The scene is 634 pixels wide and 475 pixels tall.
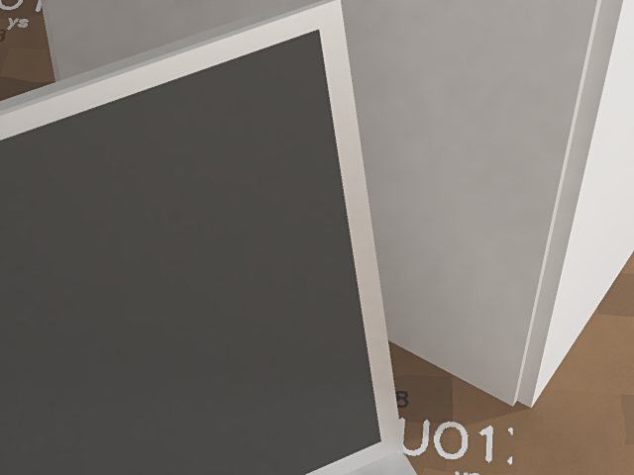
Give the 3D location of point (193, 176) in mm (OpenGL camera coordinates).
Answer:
(-41, 20, -521)

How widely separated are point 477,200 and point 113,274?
5.41 inches

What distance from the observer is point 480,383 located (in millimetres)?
658

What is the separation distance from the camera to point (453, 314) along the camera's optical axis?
633 mm

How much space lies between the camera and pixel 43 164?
0.494 meters

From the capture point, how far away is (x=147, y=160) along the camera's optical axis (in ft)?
1.673

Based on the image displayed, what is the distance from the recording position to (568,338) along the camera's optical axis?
0.659 meters

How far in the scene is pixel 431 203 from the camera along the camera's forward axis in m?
0.589

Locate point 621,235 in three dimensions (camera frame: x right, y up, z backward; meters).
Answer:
(0.128, 0.001, -0.659)

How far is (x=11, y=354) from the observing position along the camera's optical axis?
0.524 m

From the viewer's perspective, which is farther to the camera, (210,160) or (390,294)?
(390,294)

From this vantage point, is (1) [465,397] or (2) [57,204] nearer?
(2) [57,204]

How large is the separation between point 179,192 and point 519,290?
0.485 ft

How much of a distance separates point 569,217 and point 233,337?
12.7 cm

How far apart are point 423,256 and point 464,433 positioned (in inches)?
3.23

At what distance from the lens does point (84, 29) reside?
64.1 centimetres

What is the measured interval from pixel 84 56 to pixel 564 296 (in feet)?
0.727

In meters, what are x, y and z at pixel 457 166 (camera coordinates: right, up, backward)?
(0.050, 0.026, -0.565)

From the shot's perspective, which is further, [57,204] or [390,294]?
[390,294]

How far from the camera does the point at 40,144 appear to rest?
0.490 metres

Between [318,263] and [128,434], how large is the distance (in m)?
0.092
